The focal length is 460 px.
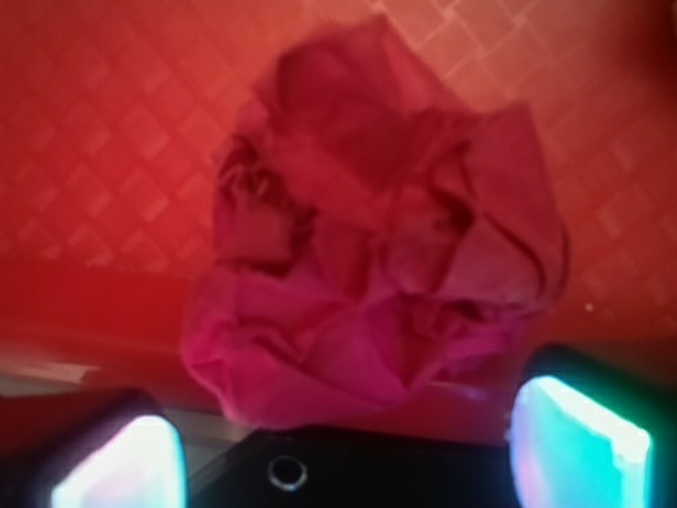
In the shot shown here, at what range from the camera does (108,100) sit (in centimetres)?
9.2

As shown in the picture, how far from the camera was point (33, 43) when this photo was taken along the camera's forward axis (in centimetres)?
9.1

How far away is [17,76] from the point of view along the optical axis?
3.63 inches

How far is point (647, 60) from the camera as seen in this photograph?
8.2 centimetres

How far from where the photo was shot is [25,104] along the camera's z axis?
9.3cm

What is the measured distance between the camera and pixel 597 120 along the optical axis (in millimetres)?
86

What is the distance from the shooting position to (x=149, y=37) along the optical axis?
0.293ft

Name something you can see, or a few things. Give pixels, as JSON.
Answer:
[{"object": "red paper", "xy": [375, 240]}]

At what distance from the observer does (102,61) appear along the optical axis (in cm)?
9.1
